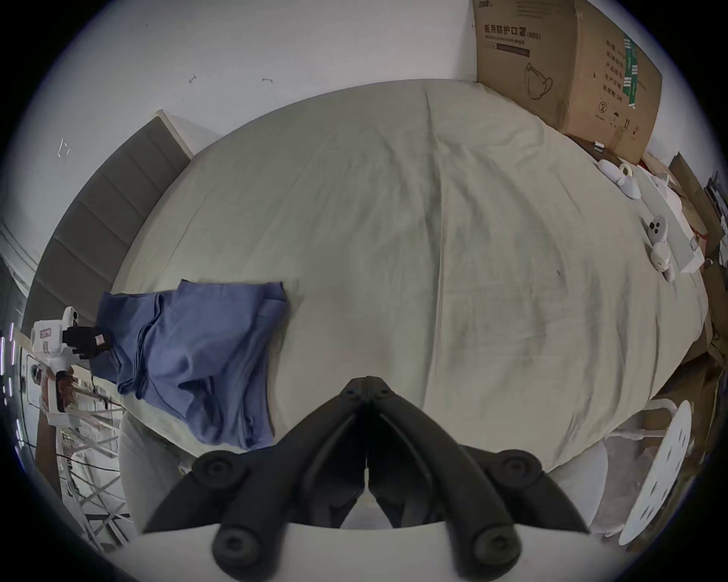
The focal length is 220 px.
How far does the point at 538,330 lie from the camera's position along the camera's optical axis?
145 millimetres

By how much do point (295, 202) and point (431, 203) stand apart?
0.595 ft

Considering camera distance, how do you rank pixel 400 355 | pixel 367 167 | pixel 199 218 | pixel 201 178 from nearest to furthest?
pixel 400 355 → pixel 367 167 → pixel 199 218 → pixel 201 178

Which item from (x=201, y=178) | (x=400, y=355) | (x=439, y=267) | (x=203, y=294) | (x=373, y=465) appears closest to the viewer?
(x=373, y=465)

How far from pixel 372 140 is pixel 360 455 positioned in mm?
422

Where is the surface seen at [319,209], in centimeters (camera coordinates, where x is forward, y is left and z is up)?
(25.9, 5.7, 10.5)

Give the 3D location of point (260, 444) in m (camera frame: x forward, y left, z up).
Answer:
(0.143, 0.090, -0.134)

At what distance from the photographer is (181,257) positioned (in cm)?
30.0

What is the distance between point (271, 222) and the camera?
0.884 feet

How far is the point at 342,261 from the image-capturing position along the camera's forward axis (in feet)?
0.70

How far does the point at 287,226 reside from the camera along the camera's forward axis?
0.846 ft

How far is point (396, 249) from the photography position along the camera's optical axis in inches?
8.17

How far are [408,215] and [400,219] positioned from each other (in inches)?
0.45

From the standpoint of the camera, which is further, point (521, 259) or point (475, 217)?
point (475, 217)

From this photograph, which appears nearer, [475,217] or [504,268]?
[504,268]

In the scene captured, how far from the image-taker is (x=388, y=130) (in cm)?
33.7

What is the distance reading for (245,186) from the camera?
0.35 meters

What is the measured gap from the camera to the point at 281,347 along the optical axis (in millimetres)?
186

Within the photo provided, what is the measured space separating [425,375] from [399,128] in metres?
0.42

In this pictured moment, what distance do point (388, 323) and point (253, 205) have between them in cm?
28.9

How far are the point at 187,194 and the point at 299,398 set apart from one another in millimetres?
662

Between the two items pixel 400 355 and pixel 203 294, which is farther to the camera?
pixel 203 294

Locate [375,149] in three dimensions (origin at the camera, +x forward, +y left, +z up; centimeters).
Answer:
(30.6, -1.9, 23.3)
